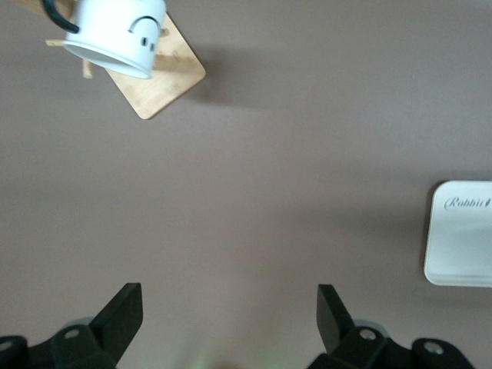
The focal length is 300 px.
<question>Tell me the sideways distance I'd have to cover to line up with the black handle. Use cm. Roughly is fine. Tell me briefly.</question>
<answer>Estimate: 15 centimetres to the left.</answer>
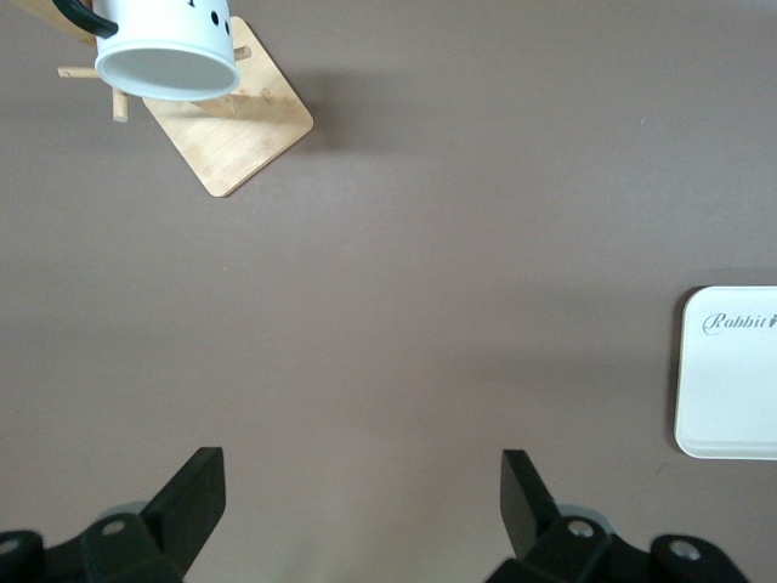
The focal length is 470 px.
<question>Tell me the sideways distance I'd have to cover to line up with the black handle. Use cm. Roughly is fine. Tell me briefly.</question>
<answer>Estimate: 16 centimetres to the left.</answer>
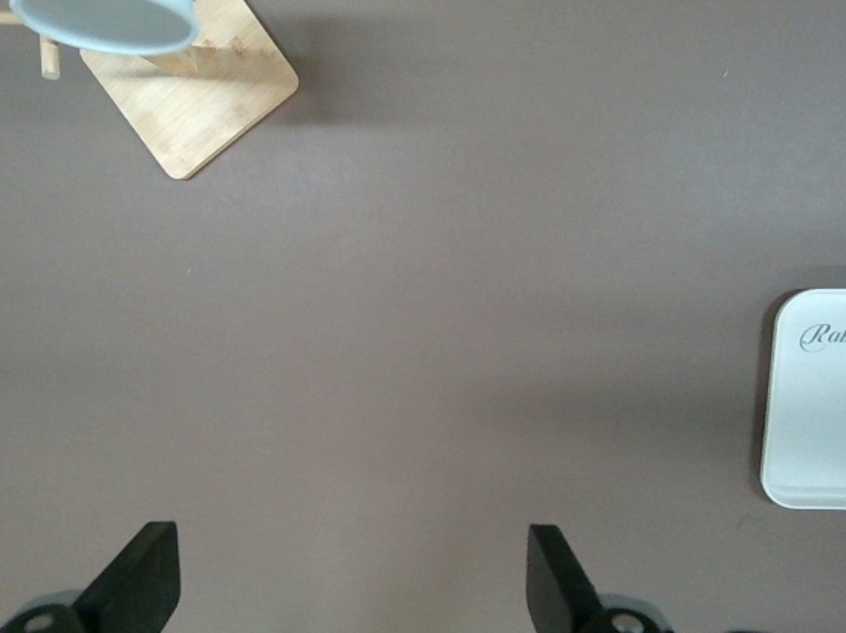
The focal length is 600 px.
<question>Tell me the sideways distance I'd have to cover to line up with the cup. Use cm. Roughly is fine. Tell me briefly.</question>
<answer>Estimate: 14 centimetres to the left.</answer>
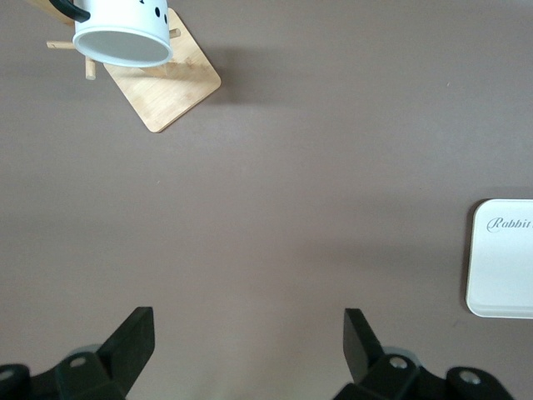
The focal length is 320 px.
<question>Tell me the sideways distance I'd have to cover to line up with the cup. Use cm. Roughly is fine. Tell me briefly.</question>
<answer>Estimate: 13 centimetres to the left.</answer>
